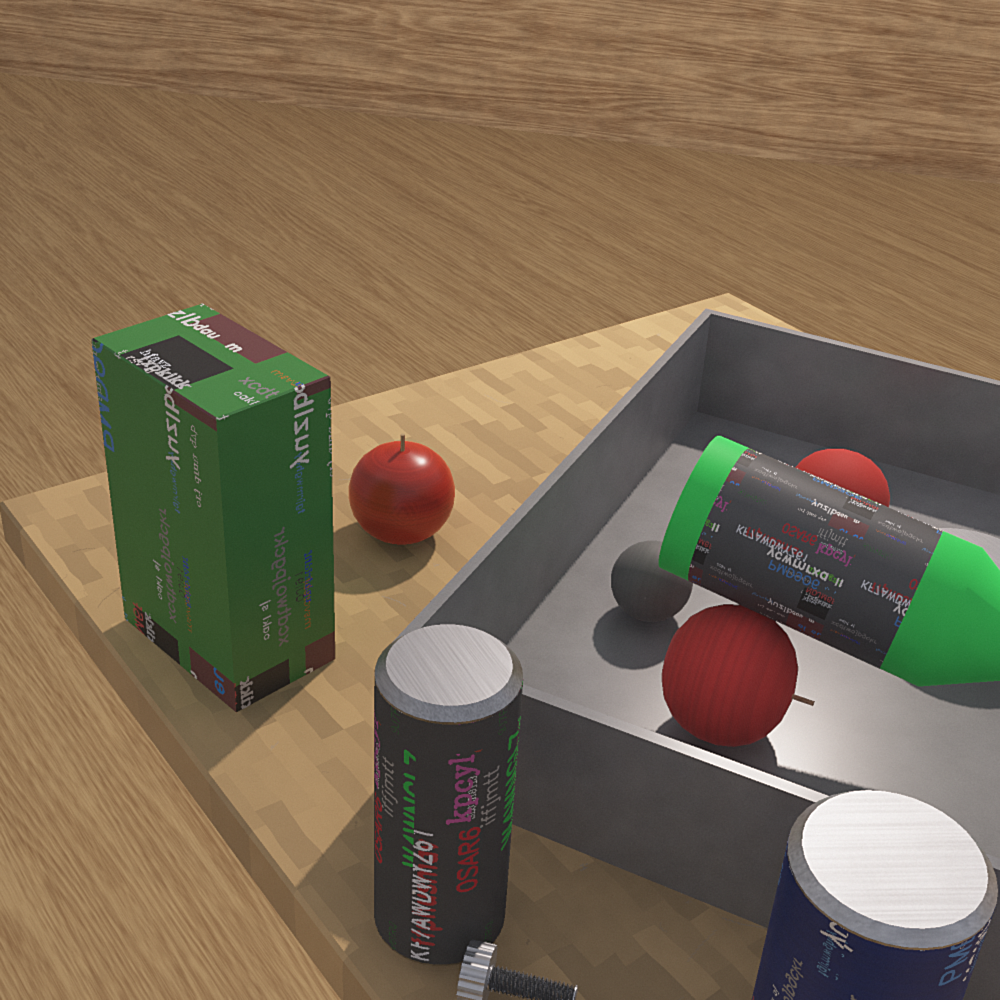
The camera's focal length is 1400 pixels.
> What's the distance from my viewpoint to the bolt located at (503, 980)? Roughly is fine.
It's roughly 21 inches from the lens.
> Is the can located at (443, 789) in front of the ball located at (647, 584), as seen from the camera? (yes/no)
Yes.
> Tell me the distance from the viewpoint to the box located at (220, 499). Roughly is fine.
24 inches.
